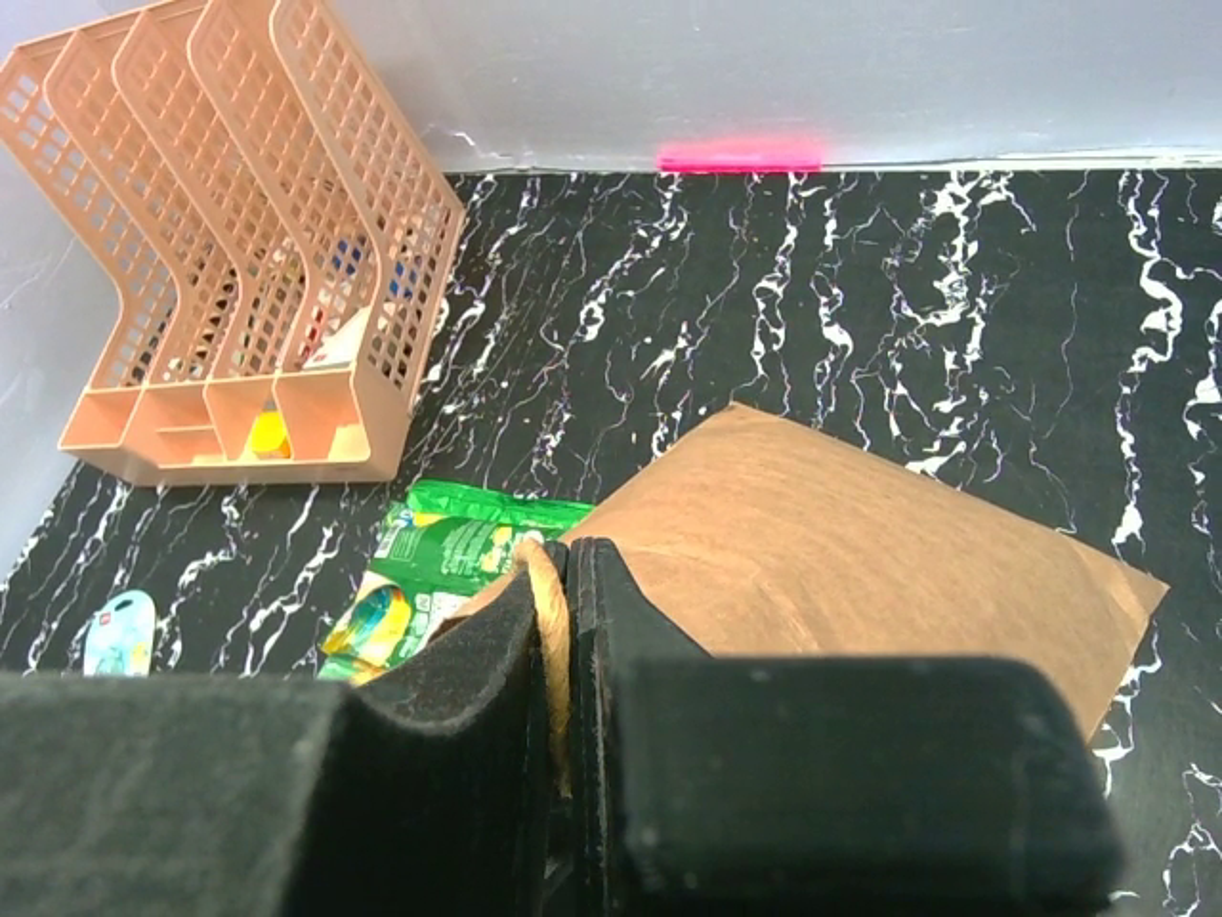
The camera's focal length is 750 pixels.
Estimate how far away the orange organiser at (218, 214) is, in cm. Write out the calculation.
Real size ≈ 36.2 cm
Edge pixels: (87, 244), (457, 236)
Apparent size = √((457 - 87)² + (244 - 236)²) = 370 px
Depth = focal length × real size / apparent size = 750 × 36.2 / 370 = 73.4 cm
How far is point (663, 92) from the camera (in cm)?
68.4
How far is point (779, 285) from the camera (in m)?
0.63
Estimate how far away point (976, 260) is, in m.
0.58
